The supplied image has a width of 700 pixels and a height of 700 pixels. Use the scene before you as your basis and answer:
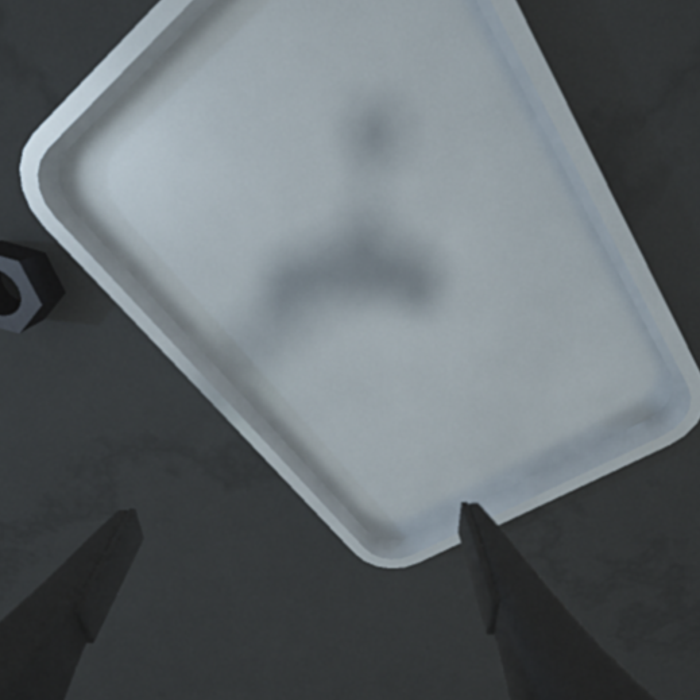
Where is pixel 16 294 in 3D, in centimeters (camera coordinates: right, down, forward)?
(-14.9, -2.5, 21.0)

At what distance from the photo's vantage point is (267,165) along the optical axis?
179 mm

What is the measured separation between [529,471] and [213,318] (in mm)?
167

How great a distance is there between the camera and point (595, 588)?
0.266 metres

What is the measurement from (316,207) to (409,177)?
0.123 feet

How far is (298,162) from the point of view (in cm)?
17.8

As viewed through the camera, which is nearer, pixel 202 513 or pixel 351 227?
pixel 351 227

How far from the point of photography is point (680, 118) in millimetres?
169

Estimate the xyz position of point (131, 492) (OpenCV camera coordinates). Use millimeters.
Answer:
(-118, 77, 254)

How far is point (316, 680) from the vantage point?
313 millimetres

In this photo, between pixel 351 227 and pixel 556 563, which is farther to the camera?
pixel 556 563

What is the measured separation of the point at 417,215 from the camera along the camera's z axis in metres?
0.184

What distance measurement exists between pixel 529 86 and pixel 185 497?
0.244 meters

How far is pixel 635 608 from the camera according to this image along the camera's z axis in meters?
0.271

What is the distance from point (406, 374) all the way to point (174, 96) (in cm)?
14.3

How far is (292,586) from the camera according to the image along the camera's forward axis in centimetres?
27.7

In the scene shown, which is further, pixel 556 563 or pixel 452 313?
pixel 556 563
